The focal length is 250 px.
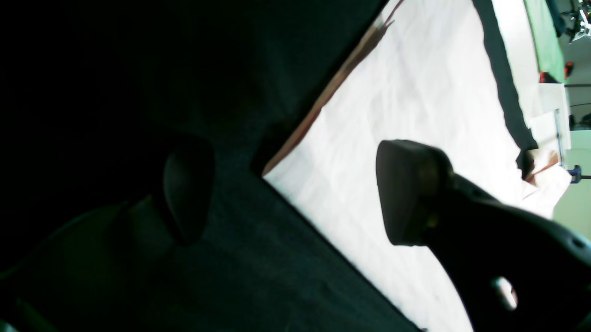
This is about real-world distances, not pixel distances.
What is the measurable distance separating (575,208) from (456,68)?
732 millimetres

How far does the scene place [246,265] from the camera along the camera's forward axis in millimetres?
137

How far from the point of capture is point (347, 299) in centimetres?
18.6

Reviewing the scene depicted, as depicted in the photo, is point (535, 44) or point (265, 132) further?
point (535, 44)

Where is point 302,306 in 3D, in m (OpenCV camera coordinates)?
(0.001, 0.089, 0.161)

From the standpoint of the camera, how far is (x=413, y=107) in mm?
226

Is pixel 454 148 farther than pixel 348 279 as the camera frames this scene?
Yes

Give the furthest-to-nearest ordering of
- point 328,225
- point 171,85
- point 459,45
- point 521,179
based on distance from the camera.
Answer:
point 521,179 > point 459,45 > point 328,225 > point 171,85

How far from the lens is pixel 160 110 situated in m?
0.11

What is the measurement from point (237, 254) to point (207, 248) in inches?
0.65

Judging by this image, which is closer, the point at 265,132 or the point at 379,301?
the point at 265,132

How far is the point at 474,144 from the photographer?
312 mm

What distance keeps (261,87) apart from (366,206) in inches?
4.62

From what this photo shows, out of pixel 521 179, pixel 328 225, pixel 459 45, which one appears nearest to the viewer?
pixel 328 225

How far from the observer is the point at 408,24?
0.21 meters

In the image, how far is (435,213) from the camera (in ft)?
0.24

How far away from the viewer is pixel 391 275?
0.22 m

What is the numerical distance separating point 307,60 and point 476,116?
0.874 ft

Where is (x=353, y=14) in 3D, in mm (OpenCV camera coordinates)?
(38, -109, 176)

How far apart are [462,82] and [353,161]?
0.656 feet

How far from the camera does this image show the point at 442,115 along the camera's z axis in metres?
0.26

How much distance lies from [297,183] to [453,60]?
0.776 feet

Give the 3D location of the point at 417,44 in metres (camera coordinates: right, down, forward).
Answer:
(0.106, -0.113, 0.226)
